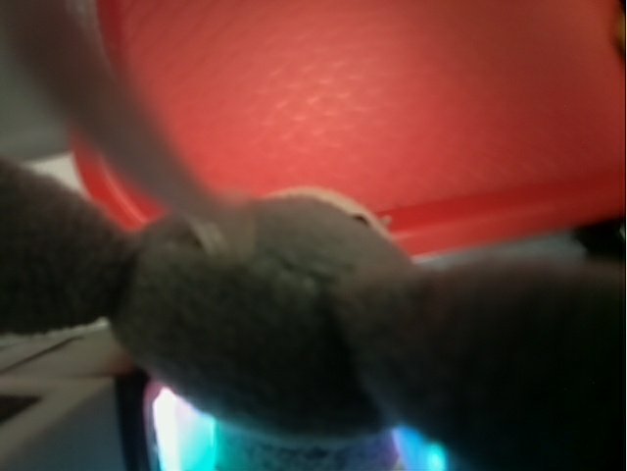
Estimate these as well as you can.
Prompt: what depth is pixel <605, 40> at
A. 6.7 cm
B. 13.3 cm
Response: B.

